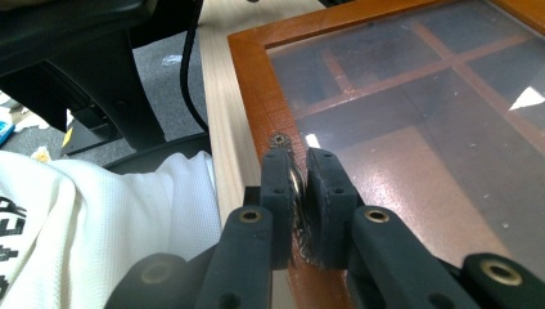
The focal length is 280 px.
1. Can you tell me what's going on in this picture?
A dark gripper with two jaws reaches over the edge of a glass-paned, orange-brown wooden frame lying on a light wood surface, with a metal piece between the jaws. To the left, someone or something covered in white fabric with black lettering is beside the table. Behind that are black furniture parts and a grey floor with some scattered scraps.
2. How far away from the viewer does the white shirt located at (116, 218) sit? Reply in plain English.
The white shirt located at (116, 218) sits 0.258 m from the camera.
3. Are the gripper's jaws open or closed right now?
Nearly closed, with a narrow gap
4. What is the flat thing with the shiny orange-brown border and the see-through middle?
It is a wooden frame with a clear pane, like a small window or cabinet door.
